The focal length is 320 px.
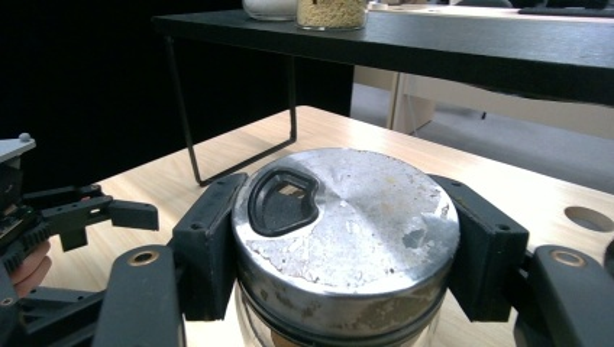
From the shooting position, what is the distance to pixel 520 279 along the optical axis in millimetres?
71

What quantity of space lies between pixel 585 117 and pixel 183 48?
1.624 meters

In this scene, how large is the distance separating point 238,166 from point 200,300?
1.399 feet

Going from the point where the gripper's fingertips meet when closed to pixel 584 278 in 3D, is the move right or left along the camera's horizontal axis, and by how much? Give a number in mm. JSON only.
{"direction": "right", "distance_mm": 44}

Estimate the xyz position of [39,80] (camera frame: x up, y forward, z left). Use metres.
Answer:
(0.297, 0.990, 0.845)

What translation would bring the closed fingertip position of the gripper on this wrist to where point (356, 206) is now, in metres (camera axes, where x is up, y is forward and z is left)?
(-0.002, -0.030, -0.004)

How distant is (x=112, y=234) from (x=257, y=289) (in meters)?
0.366

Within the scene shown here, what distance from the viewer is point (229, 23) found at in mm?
286

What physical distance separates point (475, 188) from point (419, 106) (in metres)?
1.712

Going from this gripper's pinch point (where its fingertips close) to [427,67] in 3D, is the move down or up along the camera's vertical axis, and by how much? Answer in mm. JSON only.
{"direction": "up", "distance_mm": 68}

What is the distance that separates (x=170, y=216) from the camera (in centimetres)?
39.3

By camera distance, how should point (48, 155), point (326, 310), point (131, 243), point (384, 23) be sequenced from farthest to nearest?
1. point (48, 155)
2. point (131, 243)
3. point (384, 23)
4. point (326, 310)

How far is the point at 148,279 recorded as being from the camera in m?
0.060

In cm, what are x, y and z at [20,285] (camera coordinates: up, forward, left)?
(-7.9, 22.1, 20.2)

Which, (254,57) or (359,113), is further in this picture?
(359,113)

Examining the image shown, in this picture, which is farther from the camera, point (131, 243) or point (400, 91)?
point (400, 91)

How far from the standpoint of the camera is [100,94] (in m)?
1.114

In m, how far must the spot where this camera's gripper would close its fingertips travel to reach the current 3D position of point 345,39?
0.136

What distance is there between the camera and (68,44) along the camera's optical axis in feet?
3.284

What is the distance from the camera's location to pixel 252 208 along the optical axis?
3.21 inches

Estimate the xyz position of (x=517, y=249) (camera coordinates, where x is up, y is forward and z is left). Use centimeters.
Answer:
(-1.7, 7.2, -4.8)

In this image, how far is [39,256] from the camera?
23.9 cm

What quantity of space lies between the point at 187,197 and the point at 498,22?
40.4 centimetres

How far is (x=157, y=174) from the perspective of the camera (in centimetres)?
47.8

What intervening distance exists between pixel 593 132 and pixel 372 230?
5.469 feet

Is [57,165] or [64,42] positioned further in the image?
[57,165]

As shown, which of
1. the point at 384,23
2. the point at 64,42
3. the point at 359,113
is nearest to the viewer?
the point at 384,23
